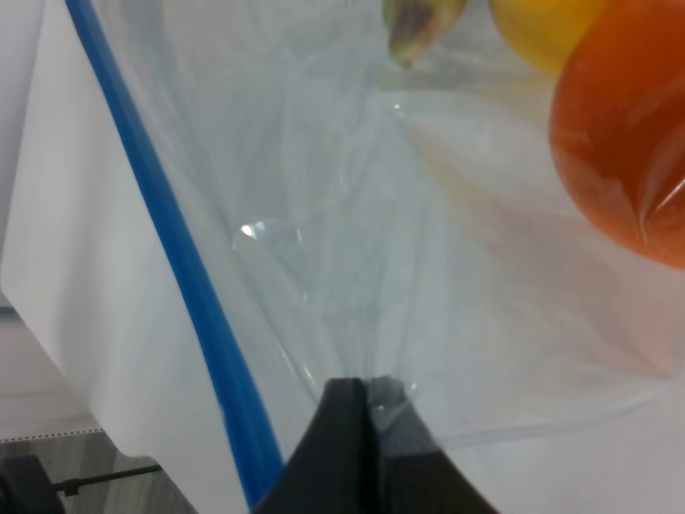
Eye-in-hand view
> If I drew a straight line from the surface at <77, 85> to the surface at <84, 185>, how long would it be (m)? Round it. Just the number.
0.09
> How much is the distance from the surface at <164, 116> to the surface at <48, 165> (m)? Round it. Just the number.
0.20
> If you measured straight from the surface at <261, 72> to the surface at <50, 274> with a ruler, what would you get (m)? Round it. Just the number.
0.30
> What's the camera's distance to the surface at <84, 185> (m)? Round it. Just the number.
0.53
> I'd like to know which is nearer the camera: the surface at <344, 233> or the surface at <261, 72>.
surface at <344, 233>
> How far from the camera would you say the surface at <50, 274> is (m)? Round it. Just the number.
0.57
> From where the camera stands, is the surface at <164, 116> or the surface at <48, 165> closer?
surface at <164, 116>
